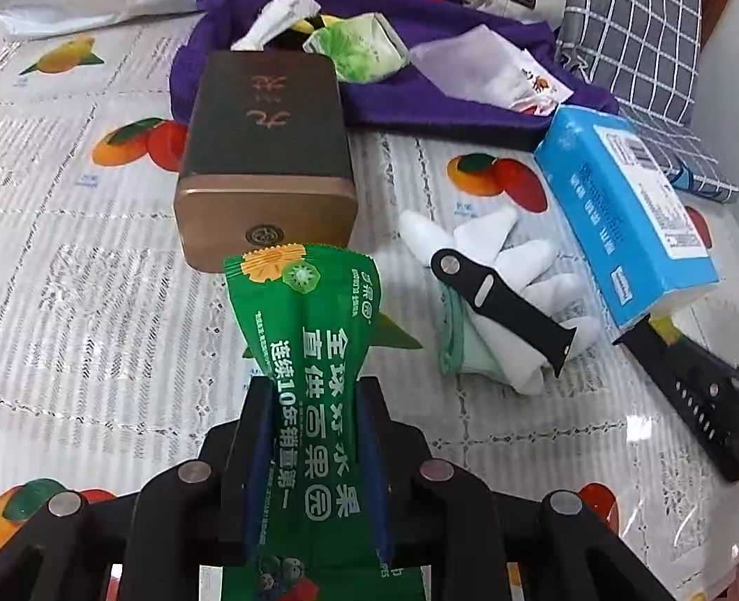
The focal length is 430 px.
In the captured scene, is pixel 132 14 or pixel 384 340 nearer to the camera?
pixel 384 340

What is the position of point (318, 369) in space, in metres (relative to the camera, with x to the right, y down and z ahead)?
(-0.014, 0.020, 0.120)

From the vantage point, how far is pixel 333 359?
0.123 meters

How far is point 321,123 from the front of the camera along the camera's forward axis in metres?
0.194

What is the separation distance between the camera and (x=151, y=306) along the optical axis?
0.196 meters

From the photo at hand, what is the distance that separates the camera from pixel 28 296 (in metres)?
0.178

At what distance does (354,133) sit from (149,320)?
18.8cm

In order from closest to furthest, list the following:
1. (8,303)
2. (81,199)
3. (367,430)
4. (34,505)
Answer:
(367,430) < (34,505) < (8,303) < (81,199)

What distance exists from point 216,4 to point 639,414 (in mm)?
446

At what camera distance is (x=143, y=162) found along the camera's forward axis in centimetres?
23.6

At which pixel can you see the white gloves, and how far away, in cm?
[522, 262], 24.0 cm

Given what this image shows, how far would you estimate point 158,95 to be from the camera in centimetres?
26.9

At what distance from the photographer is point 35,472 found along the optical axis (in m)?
0.140

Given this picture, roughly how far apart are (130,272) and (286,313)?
0.128 metres

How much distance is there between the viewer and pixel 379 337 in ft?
0.710

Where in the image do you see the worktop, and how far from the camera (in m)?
(40,327), 0.173 m

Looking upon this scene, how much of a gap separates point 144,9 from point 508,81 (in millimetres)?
351

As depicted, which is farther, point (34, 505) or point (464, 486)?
point (34, 505)

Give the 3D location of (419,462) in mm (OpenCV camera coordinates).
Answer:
(11, 34, 86)
